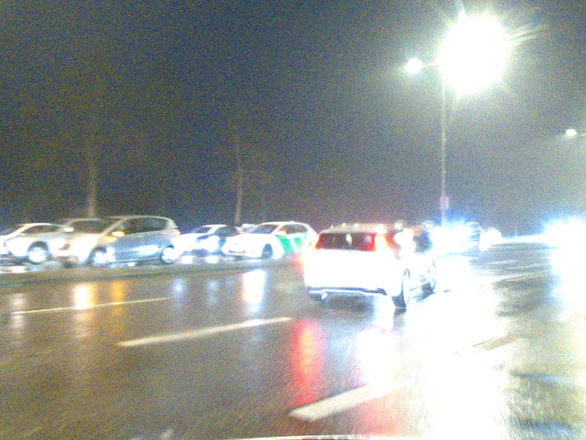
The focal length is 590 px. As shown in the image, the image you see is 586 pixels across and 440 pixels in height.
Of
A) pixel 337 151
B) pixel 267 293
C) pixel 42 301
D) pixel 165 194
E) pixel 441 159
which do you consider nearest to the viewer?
pixel 42 301

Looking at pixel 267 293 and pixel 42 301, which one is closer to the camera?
pixel 42 301

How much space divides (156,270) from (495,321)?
980cm

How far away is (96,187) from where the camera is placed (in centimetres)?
3277

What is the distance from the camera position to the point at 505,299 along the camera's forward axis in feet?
38.2

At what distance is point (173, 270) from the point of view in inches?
634

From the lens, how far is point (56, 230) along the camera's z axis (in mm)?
20200

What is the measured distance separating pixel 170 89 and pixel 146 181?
746 centimetres

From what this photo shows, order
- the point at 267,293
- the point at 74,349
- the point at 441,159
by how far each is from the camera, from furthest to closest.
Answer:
the point at 441,159 → the point at 267,293 → the point at 74,349

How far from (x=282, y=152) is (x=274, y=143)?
101 centimetres

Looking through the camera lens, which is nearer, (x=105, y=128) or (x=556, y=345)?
(x=556, y=345)

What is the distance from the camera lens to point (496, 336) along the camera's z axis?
797cm

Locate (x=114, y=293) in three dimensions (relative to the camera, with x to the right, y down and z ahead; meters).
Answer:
(-3.65, 1.43, 12.28)

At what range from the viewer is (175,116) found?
48690 mm

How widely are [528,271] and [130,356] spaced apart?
1535 cm

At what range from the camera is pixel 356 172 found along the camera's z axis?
58.9 m

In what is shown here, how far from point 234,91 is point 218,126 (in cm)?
257

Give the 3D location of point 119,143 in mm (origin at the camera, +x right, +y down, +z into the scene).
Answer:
(-8971, -3758, 30950)

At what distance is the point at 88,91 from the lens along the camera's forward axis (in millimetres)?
32719

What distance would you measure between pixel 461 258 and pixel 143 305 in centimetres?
1749

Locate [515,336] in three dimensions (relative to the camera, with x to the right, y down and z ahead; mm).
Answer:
(3005, 1507, 7890)

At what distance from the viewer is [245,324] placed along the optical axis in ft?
28.7

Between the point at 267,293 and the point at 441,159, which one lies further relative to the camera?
the point at 441,159
